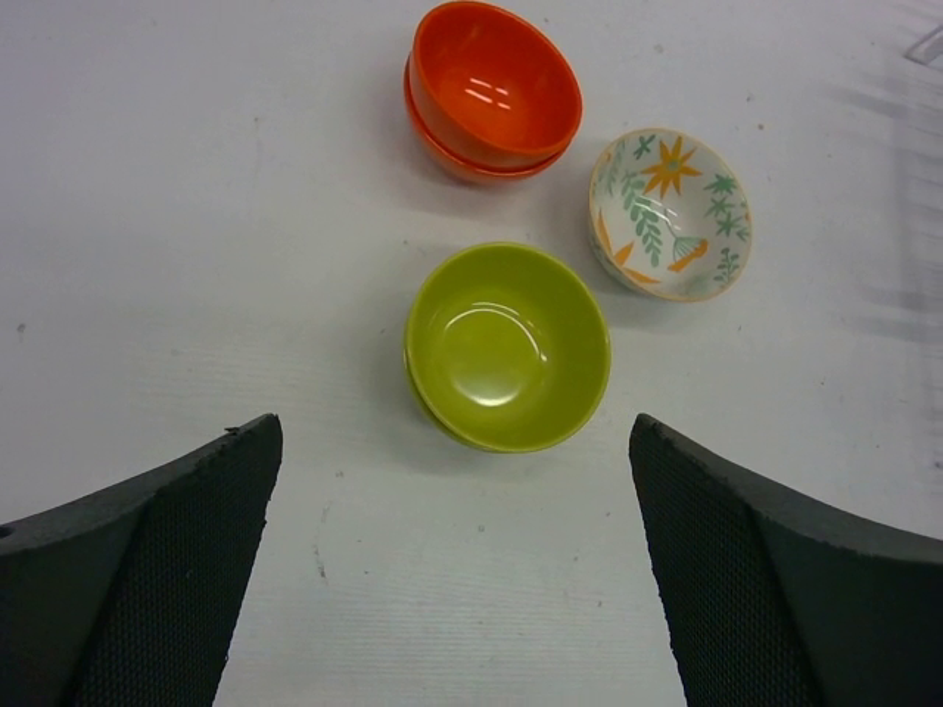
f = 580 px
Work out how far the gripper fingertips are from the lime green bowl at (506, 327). 20.9 cm
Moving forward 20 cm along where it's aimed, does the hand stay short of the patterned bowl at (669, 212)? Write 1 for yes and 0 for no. 1
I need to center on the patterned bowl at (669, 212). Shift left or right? Right
